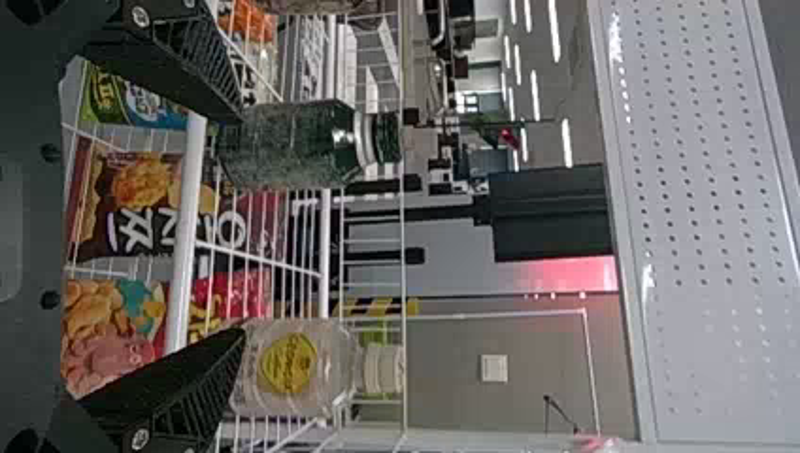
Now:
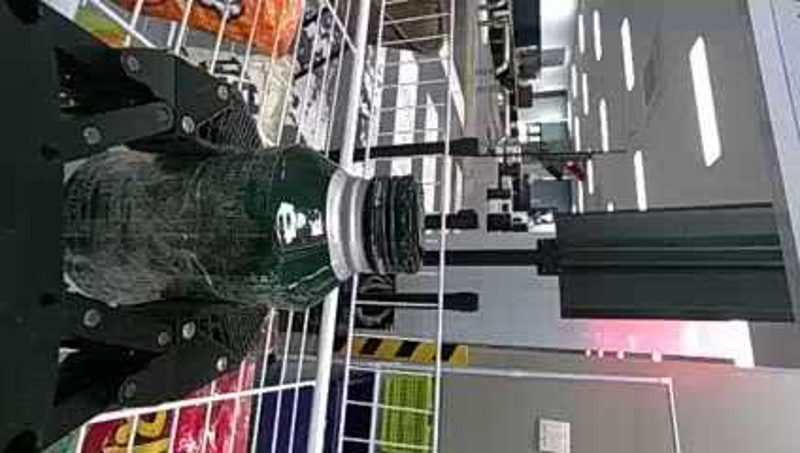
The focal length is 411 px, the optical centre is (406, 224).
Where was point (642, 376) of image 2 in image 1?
[562, 309]
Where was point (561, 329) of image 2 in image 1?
[499, 276]
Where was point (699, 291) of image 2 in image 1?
[602, 231]
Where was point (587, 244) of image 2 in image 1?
[514, 197]
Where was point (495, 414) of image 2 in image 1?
[443, 354]
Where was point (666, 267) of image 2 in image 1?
[577, 212]
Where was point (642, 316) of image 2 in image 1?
[559, 254]
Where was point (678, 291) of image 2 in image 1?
[586, 232]
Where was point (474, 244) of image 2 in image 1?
[419, 203]
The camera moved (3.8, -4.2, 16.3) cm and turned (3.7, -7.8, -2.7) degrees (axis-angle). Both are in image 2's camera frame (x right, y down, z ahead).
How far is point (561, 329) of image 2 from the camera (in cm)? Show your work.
Match in image 1: (499, 276)
Lens distortion: small
Without the rotation = (499, 276) rotated by (-3.7, 7.8, 2.7) degrees = (558, 312)
Shift in y = 312 − 329 = -17 px
Pixels from centre = 312 − 224 = 88 px
Depth = (focal length × move down − pixels from centre × move ahead) / shift = (411 × (-4.2) − 88 × 16.3) / (-17) = (-1726.2 − 1434.4) / (-17) = -3160.6 / (-17) = 185.9 cm
